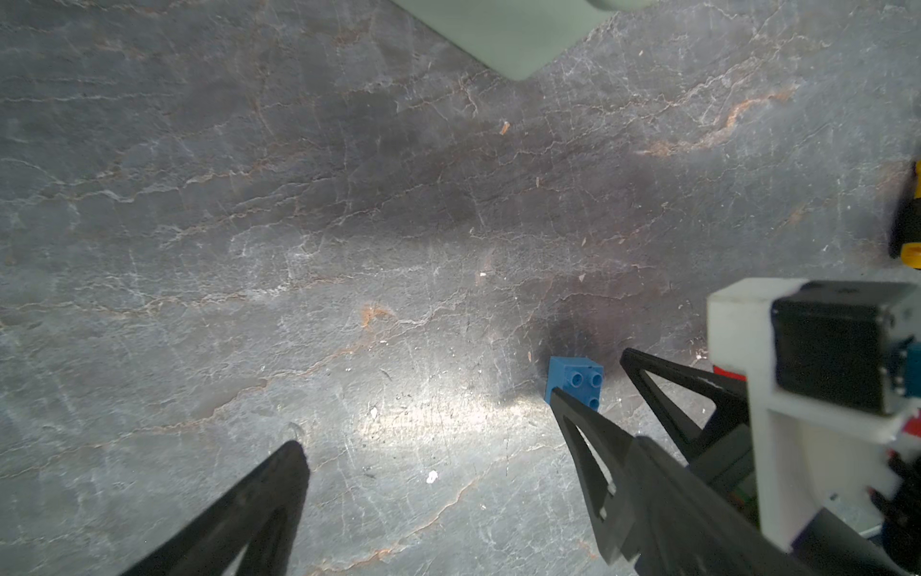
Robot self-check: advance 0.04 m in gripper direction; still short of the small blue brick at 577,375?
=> yes
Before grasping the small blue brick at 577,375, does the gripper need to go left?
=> no
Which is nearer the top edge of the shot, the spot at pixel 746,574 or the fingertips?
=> the fingertips
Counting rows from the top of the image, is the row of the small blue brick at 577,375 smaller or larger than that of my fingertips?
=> smaller
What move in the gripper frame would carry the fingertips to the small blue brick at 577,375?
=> right: 0.078 m / down: 0.064 m / forward: 0.105 m
